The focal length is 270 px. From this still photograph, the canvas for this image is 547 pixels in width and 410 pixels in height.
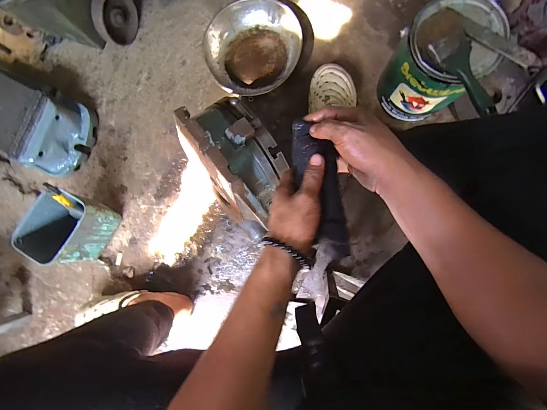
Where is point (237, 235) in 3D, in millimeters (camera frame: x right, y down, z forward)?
(-96, 81, 714)

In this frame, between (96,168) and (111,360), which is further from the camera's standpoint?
(96,168)

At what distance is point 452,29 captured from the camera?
46.6 centimetres

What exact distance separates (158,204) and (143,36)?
1.689 ft

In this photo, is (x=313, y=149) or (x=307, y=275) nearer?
(x=313, y=149)

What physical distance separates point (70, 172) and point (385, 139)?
86.4cm

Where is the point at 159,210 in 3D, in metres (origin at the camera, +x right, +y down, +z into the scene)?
(-0.320, 0.014, 0.750)

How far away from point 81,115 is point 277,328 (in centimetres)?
82.6

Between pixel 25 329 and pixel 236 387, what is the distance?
34.88 inches

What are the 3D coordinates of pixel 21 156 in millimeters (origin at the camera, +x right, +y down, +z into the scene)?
(-642, -124, 672)

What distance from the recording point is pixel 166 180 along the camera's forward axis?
29.69 inches

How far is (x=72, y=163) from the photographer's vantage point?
0.762 meters

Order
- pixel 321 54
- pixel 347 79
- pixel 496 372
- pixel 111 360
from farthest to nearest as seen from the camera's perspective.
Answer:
pixel 321 54 > pixel 347 79 > pixel 111 360 > pixel 496 372

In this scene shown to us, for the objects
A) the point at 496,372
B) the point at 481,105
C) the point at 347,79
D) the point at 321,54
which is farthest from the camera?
the point at 321,54

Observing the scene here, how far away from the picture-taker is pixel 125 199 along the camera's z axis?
767 mm

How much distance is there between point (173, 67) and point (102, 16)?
0.200 meters

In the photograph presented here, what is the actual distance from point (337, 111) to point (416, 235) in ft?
0.545

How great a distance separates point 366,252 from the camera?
26.41 inches

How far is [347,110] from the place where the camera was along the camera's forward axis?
314mm

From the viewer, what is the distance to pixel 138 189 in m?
0.761

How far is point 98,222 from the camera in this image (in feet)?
2.168

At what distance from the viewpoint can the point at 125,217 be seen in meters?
0.760

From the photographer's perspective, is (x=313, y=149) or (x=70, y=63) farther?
(x=70, y=63)
